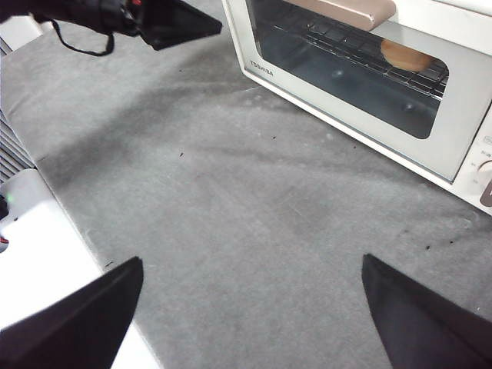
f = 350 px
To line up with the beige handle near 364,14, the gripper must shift right.
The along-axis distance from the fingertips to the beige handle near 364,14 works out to 0.156 metres.
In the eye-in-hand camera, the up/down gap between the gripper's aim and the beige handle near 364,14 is 0.093 metres up.
